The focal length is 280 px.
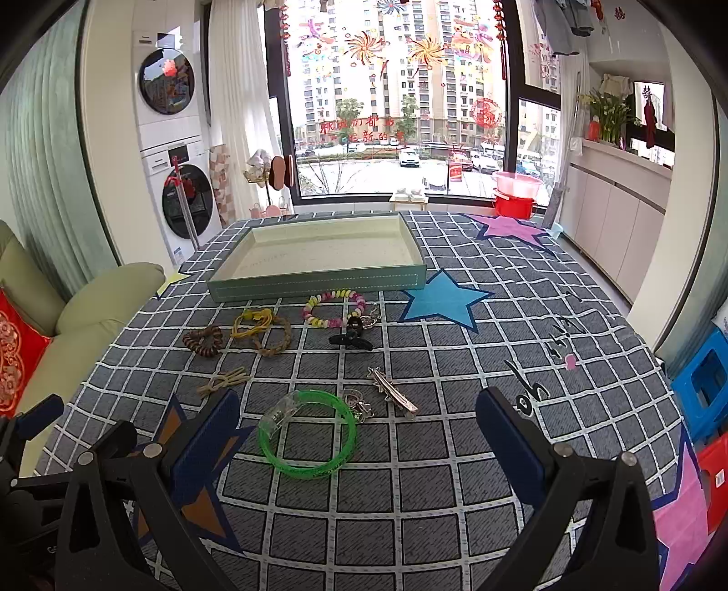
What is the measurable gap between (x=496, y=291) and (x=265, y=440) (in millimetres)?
322

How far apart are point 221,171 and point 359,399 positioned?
201.9cm

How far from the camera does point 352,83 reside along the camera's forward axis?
62.34 inches

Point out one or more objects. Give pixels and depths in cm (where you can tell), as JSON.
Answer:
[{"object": "green bangle", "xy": [307, 433]}, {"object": "brown coil bracelet", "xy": [203, 340]}, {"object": "coloured bead bracelet", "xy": [336, 309]}, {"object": "silver hair clip", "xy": [391, 391], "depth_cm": 22.4}, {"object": "pale green tray", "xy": [318, 285], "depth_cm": 34.3}, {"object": "small metal charm", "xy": [356, 403], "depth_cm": 22.2}]

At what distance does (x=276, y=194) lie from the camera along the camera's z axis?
1947 millimetres

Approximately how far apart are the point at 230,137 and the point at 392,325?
213.2 cm

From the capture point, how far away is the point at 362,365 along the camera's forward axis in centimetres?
25.7

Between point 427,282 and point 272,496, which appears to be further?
point 427,282

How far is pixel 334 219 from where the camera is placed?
49.9 cm

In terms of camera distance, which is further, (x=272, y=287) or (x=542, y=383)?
(x=272, y=287)

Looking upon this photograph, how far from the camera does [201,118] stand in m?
1.415

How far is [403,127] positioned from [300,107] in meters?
0.815

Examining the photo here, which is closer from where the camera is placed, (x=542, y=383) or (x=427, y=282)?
(x=542, y=383)

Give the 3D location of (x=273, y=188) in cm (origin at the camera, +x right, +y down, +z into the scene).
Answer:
(-56.9, -83.4, 173.7)

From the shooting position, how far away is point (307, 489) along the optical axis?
0.542 feet

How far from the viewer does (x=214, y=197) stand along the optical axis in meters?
1.742

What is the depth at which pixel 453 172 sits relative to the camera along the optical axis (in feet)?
6.326

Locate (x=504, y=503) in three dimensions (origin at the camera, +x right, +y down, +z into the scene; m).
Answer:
(0.104, 0.135, 0.140)
